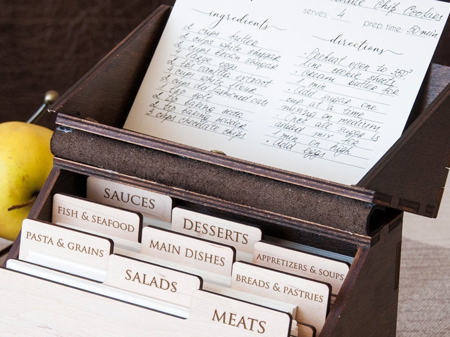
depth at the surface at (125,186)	79.2 cm
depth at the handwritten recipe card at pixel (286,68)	81.8 cm
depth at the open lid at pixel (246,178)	74.6 cm
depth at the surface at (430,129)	74.3 cm
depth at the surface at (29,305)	75.5 cm
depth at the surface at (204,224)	77.1 cm
